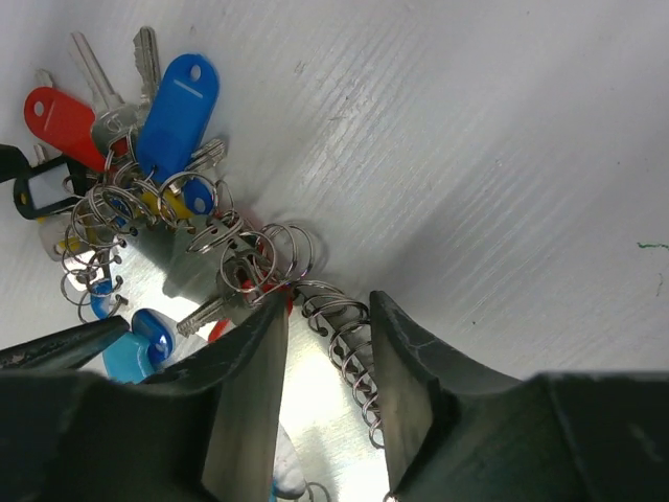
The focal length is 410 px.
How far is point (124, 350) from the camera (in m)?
0.187
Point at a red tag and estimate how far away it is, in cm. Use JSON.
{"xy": [59, 119], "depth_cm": 16.8}
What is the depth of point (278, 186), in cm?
15.0
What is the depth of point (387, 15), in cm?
12.3
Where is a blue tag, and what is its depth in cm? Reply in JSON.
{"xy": [170, 136], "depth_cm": 15.1}
